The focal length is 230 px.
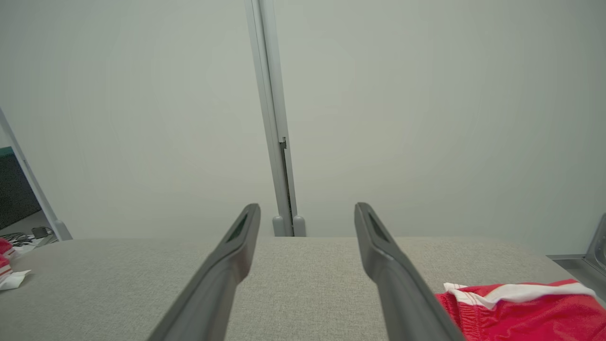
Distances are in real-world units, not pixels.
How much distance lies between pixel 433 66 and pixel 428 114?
0.373 ft

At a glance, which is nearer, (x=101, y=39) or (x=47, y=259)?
(x=47, y=259)

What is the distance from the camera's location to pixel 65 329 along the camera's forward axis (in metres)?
0.272

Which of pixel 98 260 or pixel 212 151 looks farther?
pixel 212 151

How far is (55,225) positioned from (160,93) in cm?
78.1

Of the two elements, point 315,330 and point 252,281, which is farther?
point 252,281

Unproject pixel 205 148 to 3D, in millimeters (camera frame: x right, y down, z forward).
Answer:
(-304, -127, 724)

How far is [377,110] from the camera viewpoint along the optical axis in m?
0.614

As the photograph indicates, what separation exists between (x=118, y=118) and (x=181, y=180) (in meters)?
0.269

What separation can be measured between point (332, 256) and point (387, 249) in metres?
0.311

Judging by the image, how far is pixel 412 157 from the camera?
25.35 inches

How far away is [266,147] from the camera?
698 millimetres

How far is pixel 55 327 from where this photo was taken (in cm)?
27.6

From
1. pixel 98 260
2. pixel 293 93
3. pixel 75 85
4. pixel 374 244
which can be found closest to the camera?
pixel 374 244

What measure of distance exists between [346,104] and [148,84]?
0.577m

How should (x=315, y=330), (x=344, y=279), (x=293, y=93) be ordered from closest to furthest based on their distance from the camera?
(x=315, y=330)
(x=344, y=279)
(x=293, y=93)

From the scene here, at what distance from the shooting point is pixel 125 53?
645mm

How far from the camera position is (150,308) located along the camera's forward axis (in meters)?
0.297

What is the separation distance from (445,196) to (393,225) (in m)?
0.168

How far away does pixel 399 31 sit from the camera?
0.543 m

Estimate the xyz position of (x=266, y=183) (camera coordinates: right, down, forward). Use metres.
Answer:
(-0.116, -0.018, 0.742)

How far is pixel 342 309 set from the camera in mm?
276

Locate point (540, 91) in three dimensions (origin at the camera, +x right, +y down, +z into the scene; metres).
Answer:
(0.579, -0.239, 0.540)
